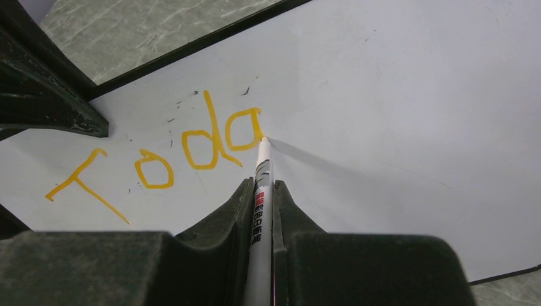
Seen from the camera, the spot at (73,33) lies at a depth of 0.47 m.
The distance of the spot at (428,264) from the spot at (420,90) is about 0.16 m.
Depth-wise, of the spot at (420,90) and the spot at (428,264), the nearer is the spot at (428,264).
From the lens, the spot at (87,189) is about 0.21 m away.
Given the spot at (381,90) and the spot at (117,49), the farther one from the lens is the spot at (117,49).
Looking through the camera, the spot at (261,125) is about 0.18 m away.
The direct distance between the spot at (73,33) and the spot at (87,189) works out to 0.41 m.
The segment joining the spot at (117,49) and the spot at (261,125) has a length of 0.39 m.
